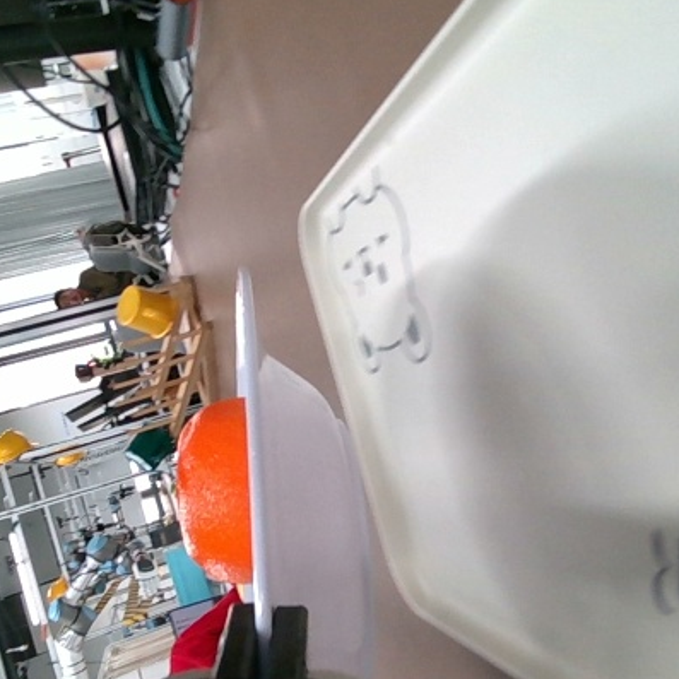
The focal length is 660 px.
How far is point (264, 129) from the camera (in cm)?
49.3
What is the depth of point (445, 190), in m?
0.272
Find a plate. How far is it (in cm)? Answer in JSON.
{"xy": [580, 245], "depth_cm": 20.7}
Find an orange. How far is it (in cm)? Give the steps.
Location: (212, 445)
Edge pixels: (209, 405), (217, 581)
Size in pixels = √((217 − 209)² + (581 − 405)²) = 176 px
Physical size ≈ 6.8 cm
Distance from the camera = focal length × physical size ÷ size in pixels = 660 × 6.8 ÷ 176 = 25.5 cm
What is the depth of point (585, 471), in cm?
23.6
